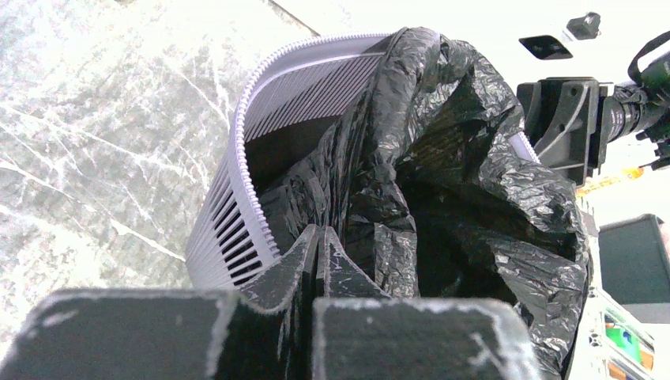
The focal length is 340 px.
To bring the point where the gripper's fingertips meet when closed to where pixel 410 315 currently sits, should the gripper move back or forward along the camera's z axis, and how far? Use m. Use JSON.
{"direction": "back", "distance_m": 0.116}

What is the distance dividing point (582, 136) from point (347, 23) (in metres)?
0.530

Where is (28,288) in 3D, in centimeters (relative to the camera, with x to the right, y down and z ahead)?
(-28.8, 9.1, 31.8)

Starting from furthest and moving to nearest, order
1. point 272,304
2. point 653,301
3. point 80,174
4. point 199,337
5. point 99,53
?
point 653,301 > point 99,53 > point 80,174 > point 272,304 > point 199,337

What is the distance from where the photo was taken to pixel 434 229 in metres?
0.305

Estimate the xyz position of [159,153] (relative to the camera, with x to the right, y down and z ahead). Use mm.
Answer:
(-217, -47, 420)

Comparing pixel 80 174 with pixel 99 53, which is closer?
pixel 80 174

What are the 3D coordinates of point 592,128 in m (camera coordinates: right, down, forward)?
(0.242, -0.059, 0.315)

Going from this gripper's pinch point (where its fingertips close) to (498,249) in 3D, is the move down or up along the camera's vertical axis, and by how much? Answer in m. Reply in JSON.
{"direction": "down", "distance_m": 0.025}

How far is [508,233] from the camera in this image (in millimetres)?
261

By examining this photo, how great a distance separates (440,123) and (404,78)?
109 mm

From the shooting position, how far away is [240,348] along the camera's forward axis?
3.9cm

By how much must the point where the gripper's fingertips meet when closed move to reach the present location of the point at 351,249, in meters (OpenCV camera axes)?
(0.015, 0.012, 0.026)

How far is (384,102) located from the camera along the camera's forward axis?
20.0 centimetres

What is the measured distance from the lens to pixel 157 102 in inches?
17.36

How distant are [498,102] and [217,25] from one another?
0.446 metres

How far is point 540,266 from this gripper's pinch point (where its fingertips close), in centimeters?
17.1

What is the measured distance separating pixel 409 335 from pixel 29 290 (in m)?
0.418

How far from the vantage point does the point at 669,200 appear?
1181mm

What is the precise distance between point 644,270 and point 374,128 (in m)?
1.419

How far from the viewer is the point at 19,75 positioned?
0.371 meters

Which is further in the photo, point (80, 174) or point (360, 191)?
point (80, 174)

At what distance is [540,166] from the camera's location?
0.256m

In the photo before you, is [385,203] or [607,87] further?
[607,87]

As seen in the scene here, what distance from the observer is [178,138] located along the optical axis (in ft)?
1.441

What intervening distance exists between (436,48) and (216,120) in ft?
1.098

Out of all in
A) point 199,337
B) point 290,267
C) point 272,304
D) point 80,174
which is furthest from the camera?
point 80,174
